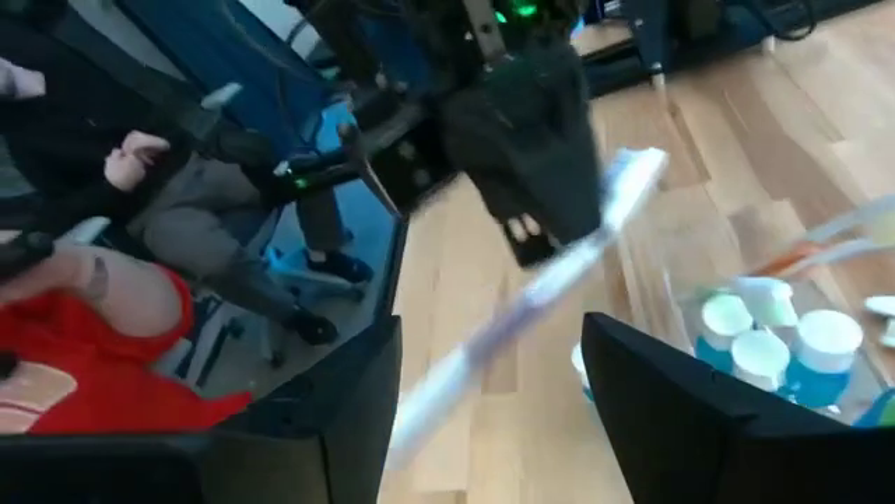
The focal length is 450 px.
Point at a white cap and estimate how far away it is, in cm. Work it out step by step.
Location: (831, 333)
Edges: (829, 311), (829, 373)
Apparent span = 373 − 311 = 62 px
Actual span ≈ 2.7 cm
Depth = focal length × actual span ÷ apparent span = 450 × 2.7 ÷ 62 = 19.6 cm
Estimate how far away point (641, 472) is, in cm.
8.0
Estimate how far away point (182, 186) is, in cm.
137.7
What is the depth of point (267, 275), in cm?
146.6
